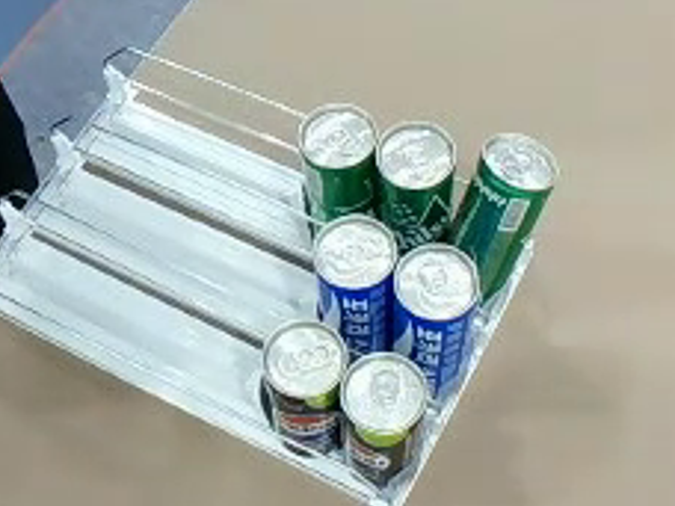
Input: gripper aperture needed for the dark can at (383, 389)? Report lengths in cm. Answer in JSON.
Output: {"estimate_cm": 4.5}
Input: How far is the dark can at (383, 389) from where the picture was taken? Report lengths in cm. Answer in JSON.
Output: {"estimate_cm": 62.2}
